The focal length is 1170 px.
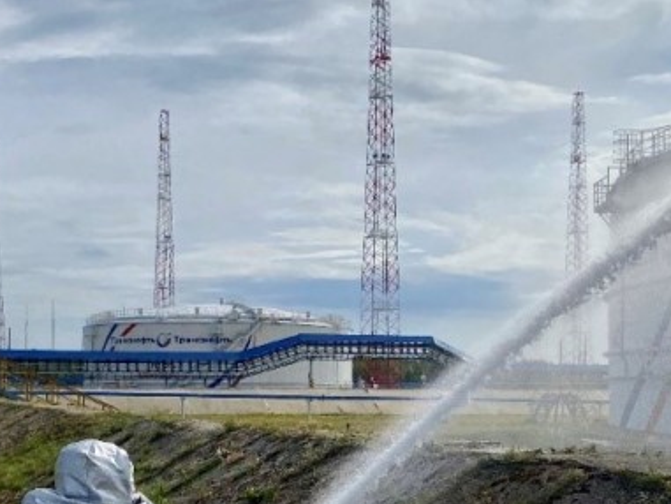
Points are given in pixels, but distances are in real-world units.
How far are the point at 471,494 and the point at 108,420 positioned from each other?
44.4ft

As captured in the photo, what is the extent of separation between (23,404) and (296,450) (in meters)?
19.1

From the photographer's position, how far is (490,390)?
9726 mm

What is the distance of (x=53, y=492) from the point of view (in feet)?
20.2

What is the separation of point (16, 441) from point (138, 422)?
561 cm

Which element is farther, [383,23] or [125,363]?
[125,363]

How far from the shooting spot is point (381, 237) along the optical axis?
54.1 m

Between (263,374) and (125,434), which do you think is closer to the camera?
(125,434)

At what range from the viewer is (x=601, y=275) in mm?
8703

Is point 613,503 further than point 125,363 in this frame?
No

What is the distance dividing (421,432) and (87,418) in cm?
1395

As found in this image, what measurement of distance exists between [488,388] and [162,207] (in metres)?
72.8

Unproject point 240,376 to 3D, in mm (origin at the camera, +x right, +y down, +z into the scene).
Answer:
(-5301, 6950, 65241)

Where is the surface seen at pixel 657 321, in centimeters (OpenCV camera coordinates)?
(731, 157, 2614)

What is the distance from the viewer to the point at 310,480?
33.8 ft

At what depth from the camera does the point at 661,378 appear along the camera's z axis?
25613 mm

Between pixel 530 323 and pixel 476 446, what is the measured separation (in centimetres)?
123

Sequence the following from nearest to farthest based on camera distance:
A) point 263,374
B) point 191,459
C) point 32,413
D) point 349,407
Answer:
point 191,459 → point 32,413 → point 349,407 → point 263,374

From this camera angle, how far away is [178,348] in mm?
78051

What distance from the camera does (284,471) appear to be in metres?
11.2

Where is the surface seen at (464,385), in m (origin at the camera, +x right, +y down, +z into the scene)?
(0.93, 0.96, 8.37)

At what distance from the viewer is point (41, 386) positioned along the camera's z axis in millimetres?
49627

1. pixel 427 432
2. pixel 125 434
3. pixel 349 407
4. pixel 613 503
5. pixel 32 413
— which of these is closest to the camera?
pixel 613 503
